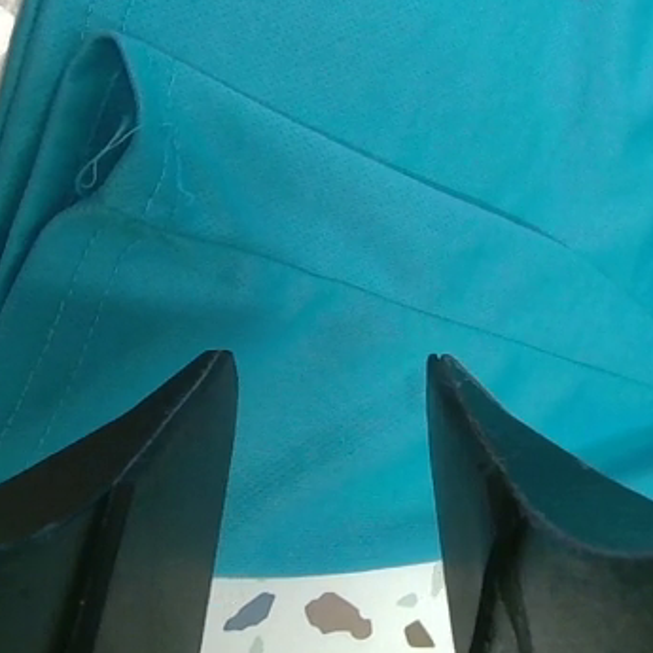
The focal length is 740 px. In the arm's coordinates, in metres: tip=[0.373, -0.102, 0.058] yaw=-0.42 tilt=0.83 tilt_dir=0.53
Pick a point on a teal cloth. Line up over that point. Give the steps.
Teal cloth: at (553, 88)
Going straight down, the gripper lands at: (241, 314)
Gap right in the image ≈ 0.109 m
Gap up in the image ≈ 0.057 m
Image right, in the arm's axes = (cos(yaw), sin(yaw)) = (cos(-0.42), sin(-0.42)) = (0.913, -0.408)
Image up, in the arm's axes = (-sin(yaw), cos(yaw)) = (0.408, 0.913)
Move = gap right × image right + gap up × image up = 0.109 × (0.913, -0.408) + 0.057 × (0.408, 0.913) = (0.123, 0.008) m
New position = tip + move = (0.373, -0.102) + (0.123, 0.008) = (0.496, -0.094) m
Length of the move = √(0.123² + 0.008²) = 0.123 m
Already lined up (within 0.02 m)? 0.123 ≥ 0.02, so no
